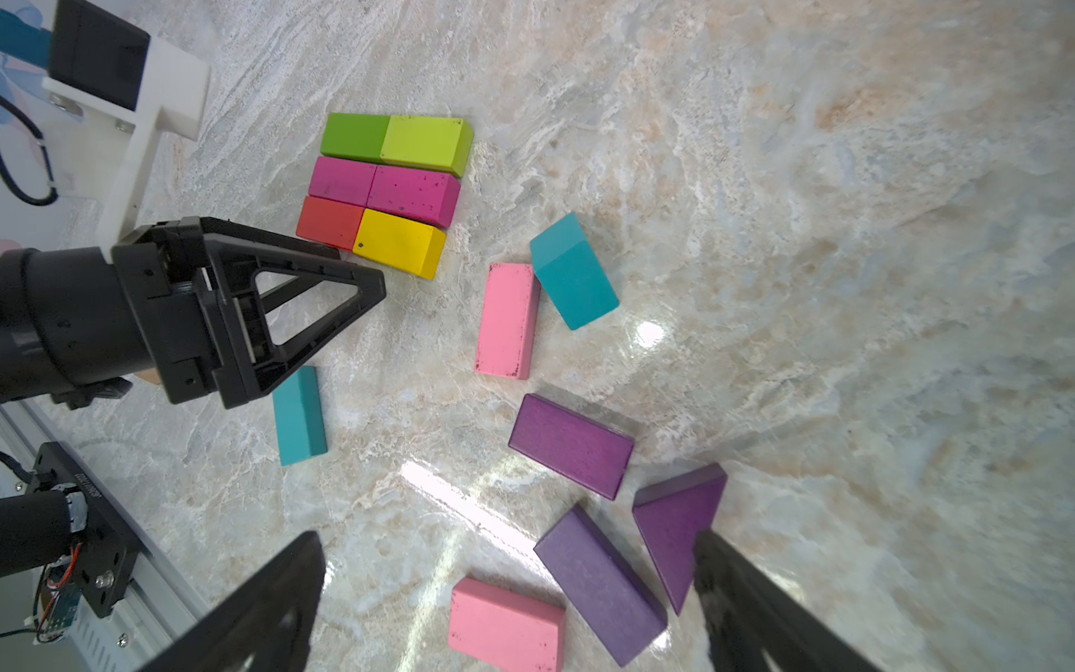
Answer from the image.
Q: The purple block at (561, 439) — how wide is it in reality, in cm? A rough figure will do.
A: 3
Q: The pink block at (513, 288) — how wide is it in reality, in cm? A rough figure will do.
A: 3
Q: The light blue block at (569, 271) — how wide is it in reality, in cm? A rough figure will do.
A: 3
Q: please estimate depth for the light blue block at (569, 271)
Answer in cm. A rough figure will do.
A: 19
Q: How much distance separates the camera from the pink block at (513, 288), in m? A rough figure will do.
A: 0.21
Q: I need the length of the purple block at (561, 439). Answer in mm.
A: 59
